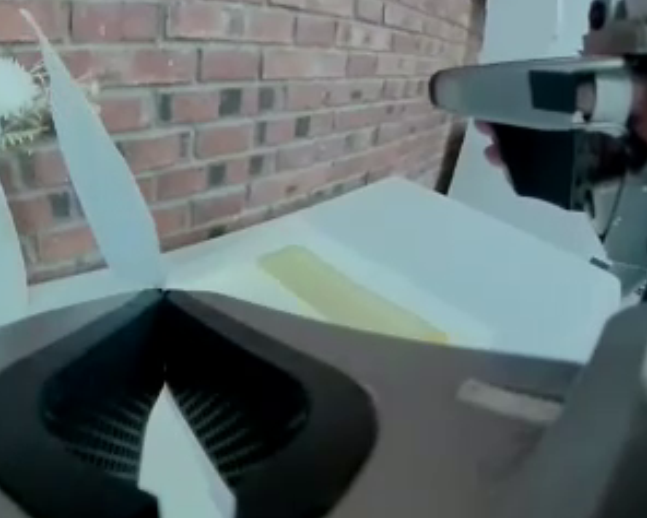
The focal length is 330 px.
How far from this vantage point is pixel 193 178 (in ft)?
1.49

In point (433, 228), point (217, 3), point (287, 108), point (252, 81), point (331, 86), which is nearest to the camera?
point (217, 3)

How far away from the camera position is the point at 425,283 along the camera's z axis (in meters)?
0.60

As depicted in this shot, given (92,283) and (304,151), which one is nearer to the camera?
(92,283)

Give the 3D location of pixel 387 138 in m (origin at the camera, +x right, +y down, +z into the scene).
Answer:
(0.187, -0.307, 0.905)

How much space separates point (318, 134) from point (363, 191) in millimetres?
238

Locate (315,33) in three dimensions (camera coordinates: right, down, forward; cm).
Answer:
(1.6, -37.6, 50.1)

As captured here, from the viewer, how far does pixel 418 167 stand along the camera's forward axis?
120.1 cm

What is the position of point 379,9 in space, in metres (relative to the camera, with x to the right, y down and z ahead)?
(0.166, -0.503, 0.617)

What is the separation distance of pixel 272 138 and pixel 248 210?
0.14 meters

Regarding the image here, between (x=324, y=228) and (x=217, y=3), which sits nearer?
(x=217, y=3)

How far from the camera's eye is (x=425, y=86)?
3.180ft

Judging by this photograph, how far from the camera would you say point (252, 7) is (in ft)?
1.23

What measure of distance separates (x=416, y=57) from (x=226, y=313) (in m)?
0.97

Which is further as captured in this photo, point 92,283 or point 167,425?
point 92,283

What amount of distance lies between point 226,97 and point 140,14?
0.18 metres

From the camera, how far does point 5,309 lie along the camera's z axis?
0.903 feet

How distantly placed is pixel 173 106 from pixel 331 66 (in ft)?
1.13

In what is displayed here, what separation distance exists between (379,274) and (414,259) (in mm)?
94

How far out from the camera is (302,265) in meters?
0.48

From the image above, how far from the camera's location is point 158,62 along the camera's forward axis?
1.016 ft

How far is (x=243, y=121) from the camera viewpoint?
474 mm

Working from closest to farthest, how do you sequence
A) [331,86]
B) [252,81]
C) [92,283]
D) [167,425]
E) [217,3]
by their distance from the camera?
1. [167,425]
2. [217,3]
3. [92,283]
4. [252,81]
5. [331,86]
